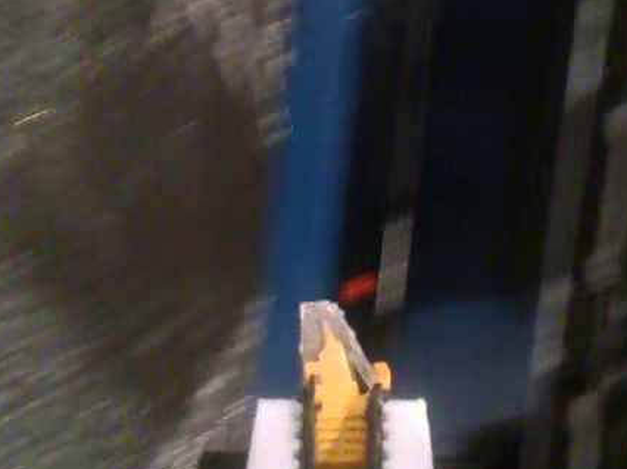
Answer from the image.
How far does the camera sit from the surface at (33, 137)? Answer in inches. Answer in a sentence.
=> The surface at (33, 137) lies at roughly 11.9 inches from the camera.
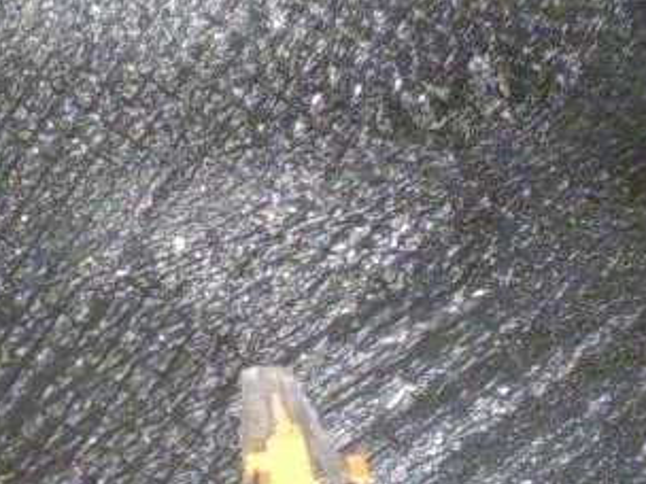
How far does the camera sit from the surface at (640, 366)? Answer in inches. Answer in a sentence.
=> The surface at (640, 366) lies at roughly 15.4 inches from the camera.
